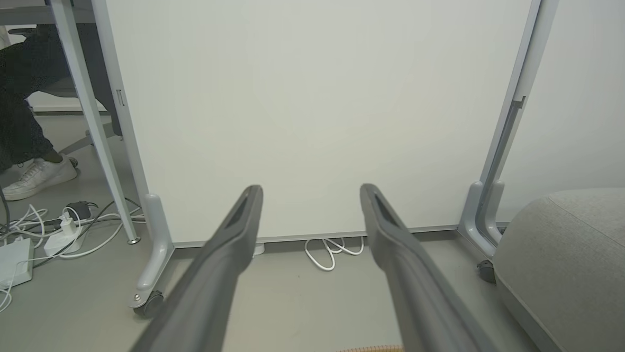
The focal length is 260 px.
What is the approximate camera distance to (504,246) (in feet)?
1.991

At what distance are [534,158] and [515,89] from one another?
25.6 centimetres

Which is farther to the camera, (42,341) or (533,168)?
(533,168)

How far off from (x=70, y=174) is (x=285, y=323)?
1.478 metres

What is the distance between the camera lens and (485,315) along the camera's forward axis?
0.644 metres

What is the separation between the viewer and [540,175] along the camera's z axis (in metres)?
0.820

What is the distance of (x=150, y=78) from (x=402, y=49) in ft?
1.934

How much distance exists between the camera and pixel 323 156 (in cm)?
70.6

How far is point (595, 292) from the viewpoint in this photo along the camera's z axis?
391 millimetres

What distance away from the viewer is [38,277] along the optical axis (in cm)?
74.1

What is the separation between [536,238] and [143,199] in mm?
944

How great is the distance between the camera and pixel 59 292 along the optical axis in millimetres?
696

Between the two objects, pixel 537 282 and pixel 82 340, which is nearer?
pixel 537 282

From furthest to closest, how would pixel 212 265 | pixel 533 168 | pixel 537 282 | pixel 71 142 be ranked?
pixel 71 142 > pixel 533 168 > pixel 537 282 > pixel 212 265

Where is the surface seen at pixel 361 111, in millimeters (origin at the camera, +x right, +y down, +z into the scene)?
(128, -168, 664)

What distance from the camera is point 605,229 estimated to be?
0.412 m

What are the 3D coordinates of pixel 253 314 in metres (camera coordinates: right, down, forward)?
(-0.148, 0.349, 0.655)

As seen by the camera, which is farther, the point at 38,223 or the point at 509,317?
the point at 38,223

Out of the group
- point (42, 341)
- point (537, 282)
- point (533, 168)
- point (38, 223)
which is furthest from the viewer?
point (38, 223)

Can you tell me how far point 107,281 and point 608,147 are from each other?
5.389ft

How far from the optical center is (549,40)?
24.82 inches

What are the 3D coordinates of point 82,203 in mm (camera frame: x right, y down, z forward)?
(-874, 105, 973)

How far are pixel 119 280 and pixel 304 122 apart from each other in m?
0.703
